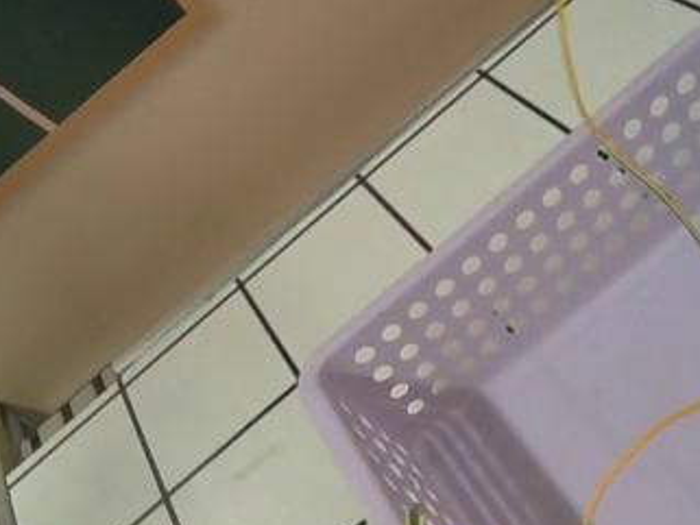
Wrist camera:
Prompt: Between the spot at (284, 199) and the spot at (308, 513), what's the distance (m)? Digits only.
Response: 0.229

Prompt: I'm trying to tell which is farther from the camera, the spot at (598, 306) or the spot at (125, 55).
Response: spot at (125, 55)

Prompt: Depth of the spot at (694, 323) from the viewer (m)? Digits only.
Response: 0.367

Prompt: Say the depth of the spot at (631, 225). Report lengths in m. Digits only.
Response: 0.386

Prompt: Would you say the spot at (284, 199) is behind the spot at (308, 513), depth-wise, from the camera's view? Write 1 for yes and 0 for no.
Response: 1

Prompt: What's the camera depth reading for the spot at (184, 480) (m)? Digits only.
Response: 0.472

